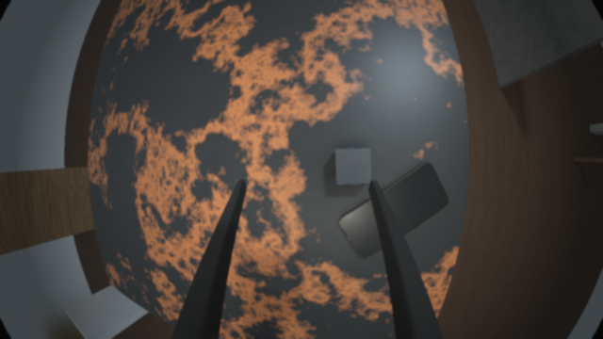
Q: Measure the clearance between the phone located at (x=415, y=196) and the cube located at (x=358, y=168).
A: 0.8 inches
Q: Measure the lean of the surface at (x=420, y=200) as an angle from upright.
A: 90 deg
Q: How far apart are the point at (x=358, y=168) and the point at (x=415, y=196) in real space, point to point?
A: 3.7 inches
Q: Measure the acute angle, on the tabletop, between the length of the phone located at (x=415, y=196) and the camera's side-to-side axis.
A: 33 deg
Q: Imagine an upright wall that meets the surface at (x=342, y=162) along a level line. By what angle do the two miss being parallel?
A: 90 deg
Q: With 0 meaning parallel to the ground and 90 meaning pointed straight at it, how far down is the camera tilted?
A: 78 deg
